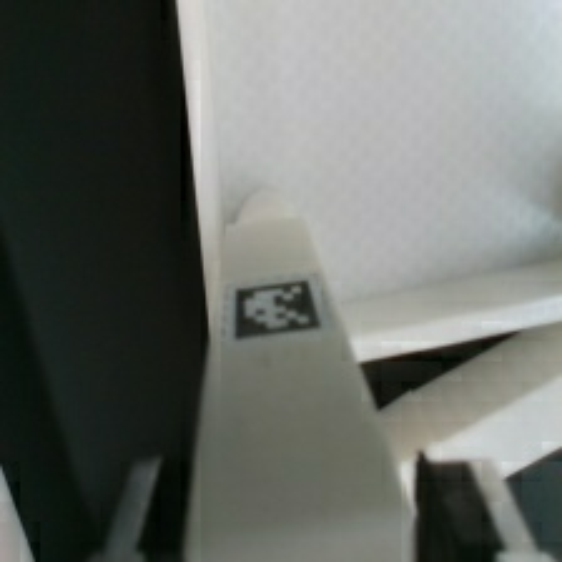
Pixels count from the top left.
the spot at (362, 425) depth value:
0.068 metres
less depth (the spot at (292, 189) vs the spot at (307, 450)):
the spot at (307, 450)
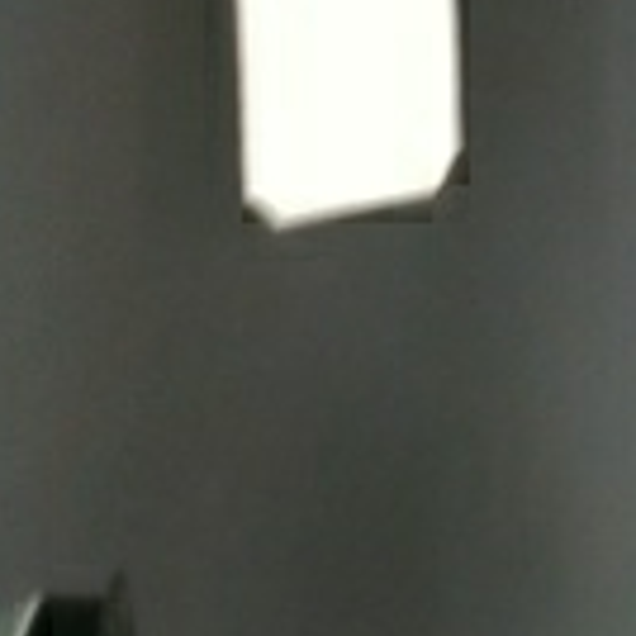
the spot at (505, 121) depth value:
0.136 metres
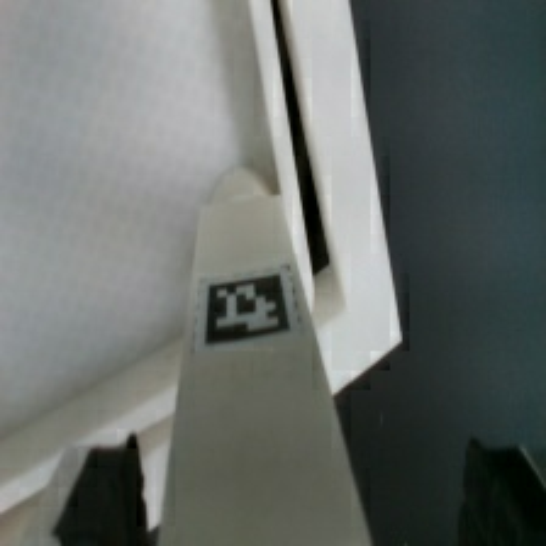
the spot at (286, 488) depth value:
0.069 metres
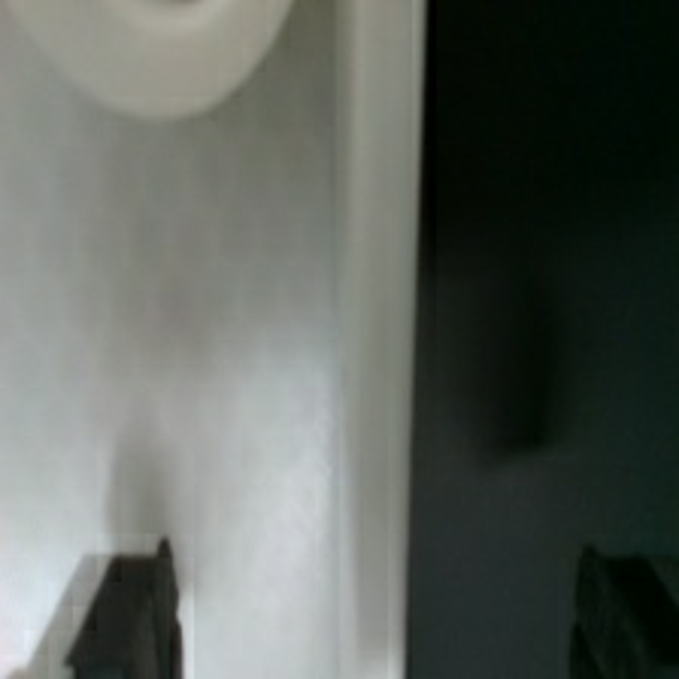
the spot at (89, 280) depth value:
0.089 metres
